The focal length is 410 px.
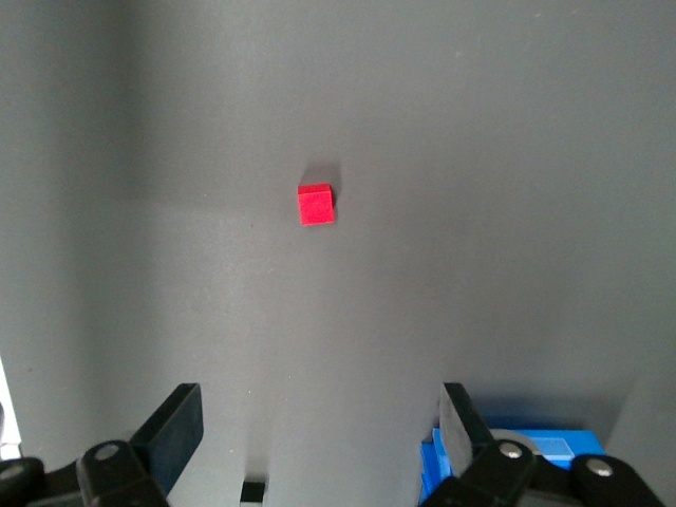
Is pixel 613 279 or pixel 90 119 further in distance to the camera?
pixel 613 279

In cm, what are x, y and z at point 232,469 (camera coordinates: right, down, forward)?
(-17.4, 34.6, 65.4)

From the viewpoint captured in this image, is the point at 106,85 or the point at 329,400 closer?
the point at 106,85

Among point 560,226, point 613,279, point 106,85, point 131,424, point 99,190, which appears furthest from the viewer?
point 131,424

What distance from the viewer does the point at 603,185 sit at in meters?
0.49

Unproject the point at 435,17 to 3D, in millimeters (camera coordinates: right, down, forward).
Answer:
(94, -236, 403)

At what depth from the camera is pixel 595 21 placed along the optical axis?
0.41 m

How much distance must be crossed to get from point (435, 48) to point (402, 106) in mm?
64

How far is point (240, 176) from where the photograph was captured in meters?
0.45

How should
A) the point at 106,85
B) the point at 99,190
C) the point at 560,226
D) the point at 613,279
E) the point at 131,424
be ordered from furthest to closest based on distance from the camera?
the point at 131,424, the point at 613,279, the point at 560,226, the point at 99,190, the point at 106,85

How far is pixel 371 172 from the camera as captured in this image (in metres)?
0.46

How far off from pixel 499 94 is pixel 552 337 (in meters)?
0.35

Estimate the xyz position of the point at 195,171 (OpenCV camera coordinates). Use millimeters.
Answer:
(-159, -92, 447)

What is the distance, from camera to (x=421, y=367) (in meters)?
0.59

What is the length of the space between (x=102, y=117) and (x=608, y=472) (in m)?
0.49

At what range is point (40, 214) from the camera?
45.5 cm

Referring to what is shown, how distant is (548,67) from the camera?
430 millimetres

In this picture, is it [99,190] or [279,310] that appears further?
[279,310]

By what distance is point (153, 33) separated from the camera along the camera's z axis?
1.283ft

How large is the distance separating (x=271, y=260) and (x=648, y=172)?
0.47 meters

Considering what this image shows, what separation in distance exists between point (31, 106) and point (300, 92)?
27.2cm

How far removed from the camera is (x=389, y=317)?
0.55 metres

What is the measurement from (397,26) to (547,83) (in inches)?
6.90
